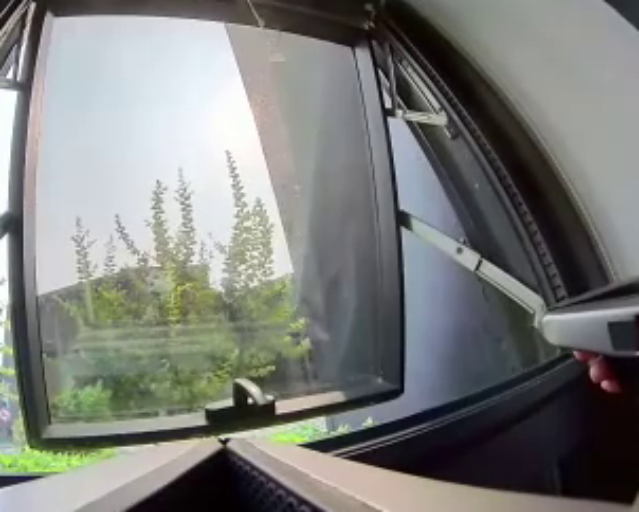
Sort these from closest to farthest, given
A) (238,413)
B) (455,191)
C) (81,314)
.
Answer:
(81,314)
(238,413)
(455,191)

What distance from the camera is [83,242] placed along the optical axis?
15.83 inches

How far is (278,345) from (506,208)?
423mm

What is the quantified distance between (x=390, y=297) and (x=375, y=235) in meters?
0.129

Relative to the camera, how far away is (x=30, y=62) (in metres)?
0.337

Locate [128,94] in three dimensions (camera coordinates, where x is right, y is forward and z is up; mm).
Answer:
(-308, 450, 287)

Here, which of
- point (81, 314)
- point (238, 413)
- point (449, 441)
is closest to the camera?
point (449, 441)

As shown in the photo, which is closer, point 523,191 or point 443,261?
point 523,191

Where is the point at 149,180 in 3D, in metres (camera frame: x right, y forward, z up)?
(-0.269, 0.462, 0.128)

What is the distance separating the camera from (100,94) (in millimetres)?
426

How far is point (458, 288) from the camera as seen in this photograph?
0.581 m

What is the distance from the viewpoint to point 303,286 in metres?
0.592

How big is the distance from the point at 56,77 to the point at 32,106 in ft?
0.270

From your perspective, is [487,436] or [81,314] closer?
[487,436]

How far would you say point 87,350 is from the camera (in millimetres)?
394

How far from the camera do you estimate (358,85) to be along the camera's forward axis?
0.697 m

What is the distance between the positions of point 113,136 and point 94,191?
10.0 centimetres

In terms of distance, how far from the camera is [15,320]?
31.7 centimetres

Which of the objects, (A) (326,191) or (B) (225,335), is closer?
(B) (225,335)

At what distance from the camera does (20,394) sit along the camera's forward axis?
12.13 inches

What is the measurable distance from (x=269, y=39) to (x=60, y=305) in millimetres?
645

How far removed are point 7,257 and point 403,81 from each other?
2.513ft

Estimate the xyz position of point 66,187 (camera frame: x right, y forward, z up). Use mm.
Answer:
(-383, 392, 117)
